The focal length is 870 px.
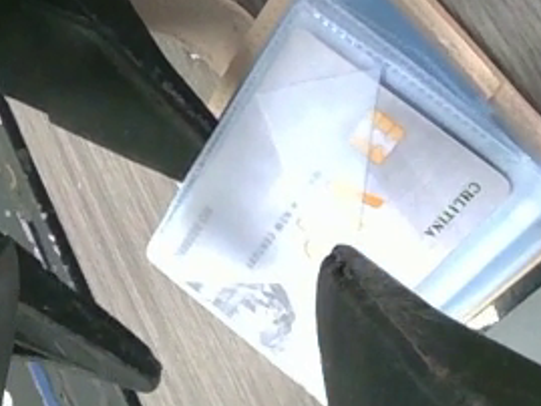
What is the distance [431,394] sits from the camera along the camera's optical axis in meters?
0.086

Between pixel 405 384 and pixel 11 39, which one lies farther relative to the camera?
pixel 11 39

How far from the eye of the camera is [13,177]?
35.0cm

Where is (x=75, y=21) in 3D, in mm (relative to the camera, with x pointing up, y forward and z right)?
(41, 190, -44)

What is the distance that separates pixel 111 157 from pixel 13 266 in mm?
152

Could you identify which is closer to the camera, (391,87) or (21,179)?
(391,87)

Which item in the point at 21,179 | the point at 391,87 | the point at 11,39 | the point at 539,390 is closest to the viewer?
the point at 539,390

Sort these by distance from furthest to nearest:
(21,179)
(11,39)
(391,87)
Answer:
1. (21,179)
2. (11,39)
3. (391,87)

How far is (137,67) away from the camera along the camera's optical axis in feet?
0.646

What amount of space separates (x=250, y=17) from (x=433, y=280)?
0.082 meters

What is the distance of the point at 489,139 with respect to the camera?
0.175m

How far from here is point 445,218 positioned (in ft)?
0.612

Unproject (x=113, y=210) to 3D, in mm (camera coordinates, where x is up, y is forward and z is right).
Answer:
(-2, 299, -55)

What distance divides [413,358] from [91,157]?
0.222 m

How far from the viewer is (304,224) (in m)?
0.208

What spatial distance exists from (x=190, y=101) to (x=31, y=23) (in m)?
0.042

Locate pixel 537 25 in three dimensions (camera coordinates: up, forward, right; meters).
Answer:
(0.034, 0.170, 0.051)

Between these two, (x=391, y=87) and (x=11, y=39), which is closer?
(x=391, y=87)

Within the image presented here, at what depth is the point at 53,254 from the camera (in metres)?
0.342

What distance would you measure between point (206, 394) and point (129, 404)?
0.176ft

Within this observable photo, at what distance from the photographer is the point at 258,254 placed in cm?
21.8

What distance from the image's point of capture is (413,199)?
18.9cm

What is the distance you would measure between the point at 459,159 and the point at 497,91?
0.052ft
